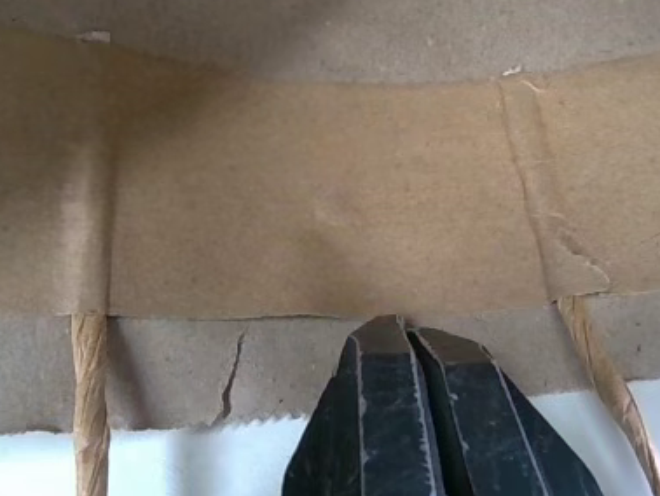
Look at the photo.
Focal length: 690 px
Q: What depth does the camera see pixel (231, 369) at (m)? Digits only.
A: 0.102
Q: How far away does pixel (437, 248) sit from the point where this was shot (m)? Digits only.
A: 0.109
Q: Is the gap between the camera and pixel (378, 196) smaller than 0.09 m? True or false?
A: false
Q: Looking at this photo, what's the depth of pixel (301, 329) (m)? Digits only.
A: 0.104
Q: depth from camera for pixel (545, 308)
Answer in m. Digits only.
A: 0.107
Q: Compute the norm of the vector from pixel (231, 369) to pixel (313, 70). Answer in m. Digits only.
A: 0.054
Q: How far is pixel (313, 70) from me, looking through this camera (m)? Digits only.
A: 0.121
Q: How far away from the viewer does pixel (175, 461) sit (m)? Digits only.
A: 0.104
